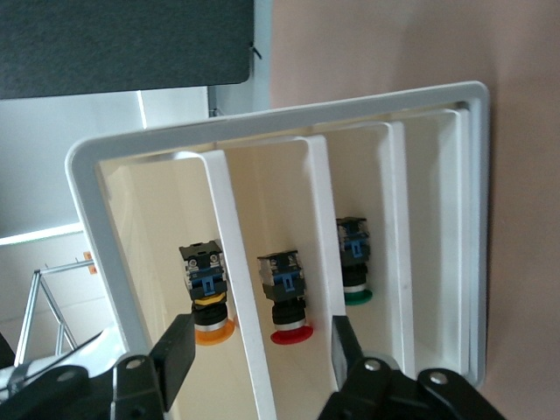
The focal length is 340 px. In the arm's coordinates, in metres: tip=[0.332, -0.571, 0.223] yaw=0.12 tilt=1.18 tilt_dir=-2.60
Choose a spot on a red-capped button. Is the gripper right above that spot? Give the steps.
Red-capped button: pixel (285, 297)
Going straight down, the gripper lands at: (549, 235)
Gap right in the image ≈ -0.096 m
Gap up in the image ≈ -0.068 m
Image right, in the arm's axes = (cos(yaw), sin(yaw)) = (cos(0.12), sin(0.12)) = (0.993, 0.120)
Image up, in the arm's axes = (-sin(yaw), cos(yaw)) = (-0.120, 0.993)
Move = gap right × image right + gap up × image up = -0.096 × (0.993, 0.120) + (-0.068) × (-0.120, 0.993) = (-0.087, -0.079) m
Target = tip + move = (0.332, -0.571) + (-0.087, -0.079) = (0.245, -0.650) m
Length of the move = √((-0.087)² + (-0.079)²) = 0.118 m
Lined up (within 0.02 m)? 0.118 ≥ 0.02, so no
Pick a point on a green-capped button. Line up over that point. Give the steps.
Green-capped button: pixel (353, 267)
Going straight down, the gripper lands at: (549, 235)
Gap right in the image ≈ -0.095 m
Gap up in the image ≈ -0.058 m
Image right, in the arm's axes = (cos(yaw), sin(yaw)) = (cos(0.12), sin(0.12)) = (0.993, 0.120)
Image up, in the arm's axes = (-sin(yaw), cos(yaw)) = (-0.120, 0.993)
Move = gap right × image right + gap up × image up = -0.095 × (0.993, 0.120) + (-0.058) × (-0.120, 0.993) = (-0.087, -0.069) m
Target = tip + move = (0.332, -0.571) + (-0.087, -0.069) = (0.245, -0.640) m
Length of the move = √((-0.087)² + (-0.069)²) = 0.111 m
Already lined up (within 0.02 m)? 0.111 ≥ 0.02, so no
